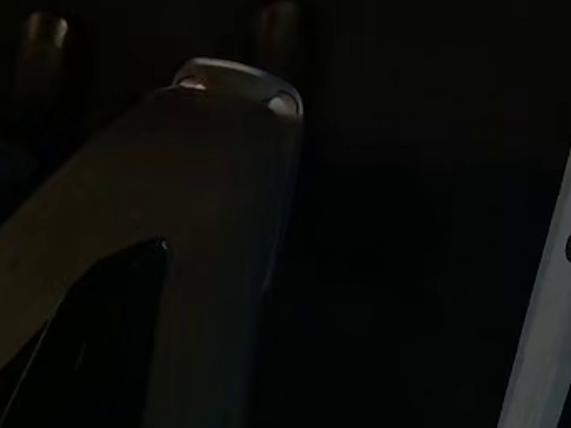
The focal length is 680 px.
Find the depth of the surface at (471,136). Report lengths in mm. 624 mm.
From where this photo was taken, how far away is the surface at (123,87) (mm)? 630 mm.
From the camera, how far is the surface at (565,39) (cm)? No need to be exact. 59 cm.
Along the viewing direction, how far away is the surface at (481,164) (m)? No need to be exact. 0.63 m.
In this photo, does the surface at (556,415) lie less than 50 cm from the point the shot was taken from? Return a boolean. False
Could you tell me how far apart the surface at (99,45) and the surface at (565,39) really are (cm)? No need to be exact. 42 cm.
